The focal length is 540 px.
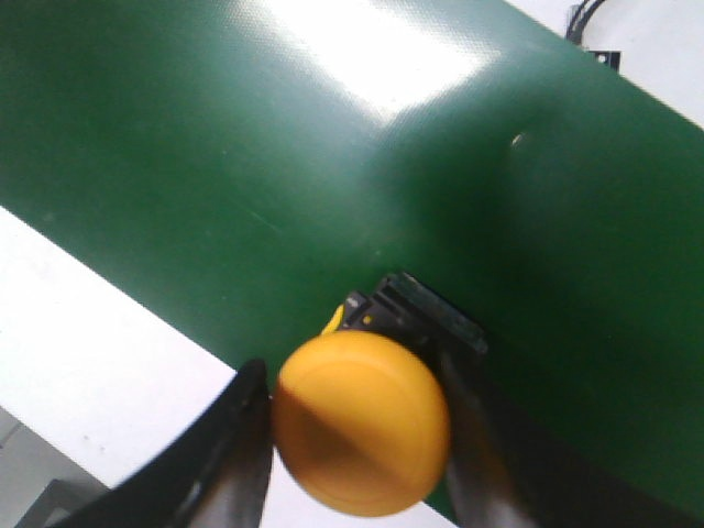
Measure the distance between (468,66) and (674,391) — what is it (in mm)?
112

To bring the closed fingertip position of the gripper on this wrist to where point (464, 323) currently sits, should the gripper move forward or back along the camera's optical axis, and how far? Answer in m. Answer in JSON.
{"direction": "forward", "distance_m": 0.032}

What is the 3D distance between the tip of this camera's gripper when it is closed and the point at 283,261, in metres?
0.066

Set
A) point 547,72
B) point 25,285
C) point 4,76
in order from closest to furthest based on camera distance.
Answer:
1. point 547,72
2. point 4,76
3. point 25,285

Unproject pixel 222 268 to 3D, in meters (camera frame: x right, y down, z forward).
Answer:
(-0.043, 0.005, 0.175)

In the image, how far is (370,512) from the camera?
3.98 inches

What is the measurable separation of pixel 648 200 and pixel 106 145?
0.531ft

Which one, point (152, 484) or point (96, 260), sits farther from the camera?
point (96, 260)

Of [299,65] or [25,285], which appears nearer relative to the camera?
[299,65]

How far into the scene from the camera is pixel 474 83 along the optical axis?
0.152 metres

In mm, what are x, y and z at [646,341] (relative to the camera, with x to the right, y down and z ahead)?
(85, 26, 159)

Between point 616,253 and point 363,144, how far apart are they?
3.12 inches

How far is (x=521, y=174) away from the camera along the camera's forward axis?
15.5cm

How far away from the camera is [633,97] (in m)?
0.146

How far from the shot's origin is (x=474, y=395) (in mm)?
93

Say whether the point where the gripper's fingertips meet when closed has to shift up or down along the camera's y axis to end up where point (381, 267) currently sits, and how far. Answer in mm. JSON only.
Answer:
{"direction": "up", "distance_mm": 27}

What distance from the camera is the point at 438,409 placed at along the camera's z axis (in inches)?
3.98

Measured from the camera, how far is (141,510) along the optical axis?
0.065 m

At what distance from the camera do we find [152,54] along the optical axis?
16.2cm

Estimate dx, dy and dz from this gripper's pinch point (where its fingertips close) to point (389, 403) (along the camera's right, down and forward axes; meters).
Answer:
(0.006, -0.004, -0.018)

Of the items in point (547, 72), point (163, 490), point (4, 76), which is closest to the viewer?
point (163, 490)

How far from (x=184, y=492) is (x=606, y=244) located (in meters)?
0.131

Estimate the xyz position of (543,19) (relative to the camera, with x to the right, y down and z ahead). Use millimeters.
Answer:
(70, -87, 203)

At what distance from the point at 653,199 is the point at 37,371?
10.99 inches

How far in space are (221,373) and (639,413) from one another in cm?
18.1

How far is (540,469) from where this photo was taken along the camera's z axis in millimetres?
72

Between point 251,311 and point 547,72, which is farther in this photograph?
point 251,311
